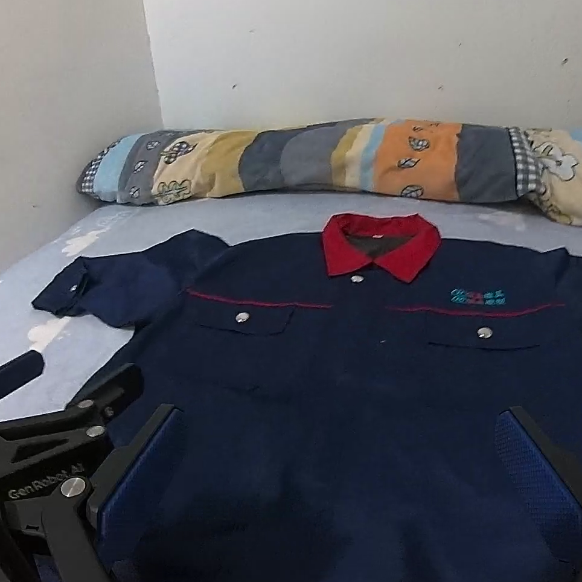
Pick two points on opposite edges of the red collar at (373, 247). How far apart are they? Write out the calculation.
Real size ≈ 16.8 cm
Edges: (322, 247), (436, 249)
Size in the image = sqrt((436 - 322)^2 + (249 - 247)^2) = 114 px
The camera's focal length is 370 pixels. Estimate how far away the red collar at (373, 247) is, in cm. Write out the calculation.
Depth = focal length * real size / size in the image = 370 * 16.8 / 114 = 54.5 cm
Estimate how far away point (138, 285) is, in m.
0.527
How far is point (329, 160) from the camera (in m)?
0.745
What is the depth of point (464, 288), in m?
0.444
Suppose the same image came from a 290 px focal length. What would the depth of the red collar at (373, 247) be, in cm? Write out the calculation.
Depth = focal length * real size / size in the image = 290 * 16.8 / 114 = 42.7 cm
